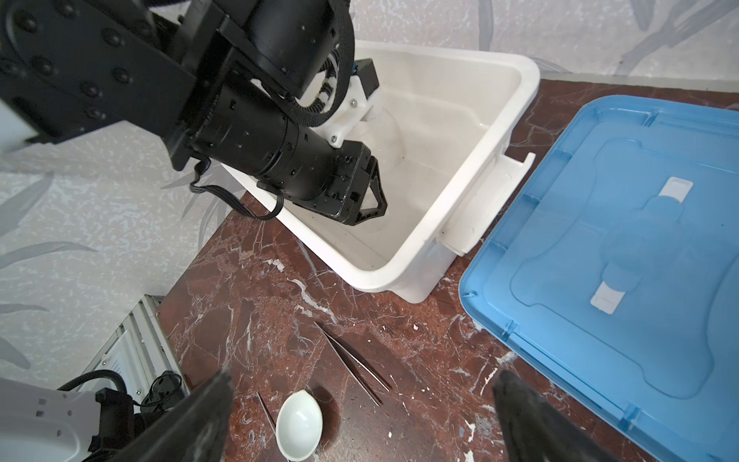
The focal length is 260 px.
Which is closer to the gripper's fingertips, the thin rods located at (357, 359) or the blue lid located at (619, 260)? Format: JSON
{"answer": "thin rods"}
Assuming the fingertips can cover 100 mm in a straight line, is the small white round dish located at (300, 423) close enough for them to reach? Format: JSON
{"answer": false}
